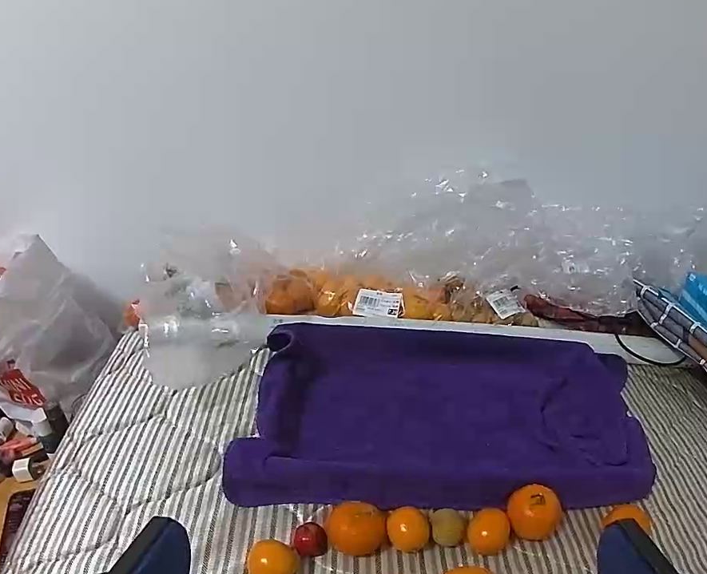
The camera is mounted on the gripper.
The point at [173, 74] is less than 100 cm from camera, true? yes
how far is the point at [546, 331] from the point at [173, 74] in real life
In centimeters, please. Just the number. 57.2
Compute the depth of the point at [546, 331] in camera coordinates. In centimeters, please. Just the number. 54.3
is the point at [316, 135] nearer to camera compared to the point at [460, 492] no
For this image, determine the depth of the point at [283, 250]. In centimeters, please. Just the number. 67.1
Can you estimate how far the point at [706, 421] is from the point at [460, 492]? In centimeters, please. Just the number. 33.9
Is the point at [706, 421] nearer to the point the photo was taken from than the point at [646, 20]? yes
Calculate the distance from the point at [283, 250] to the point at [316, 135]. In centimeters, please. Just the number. 16.3
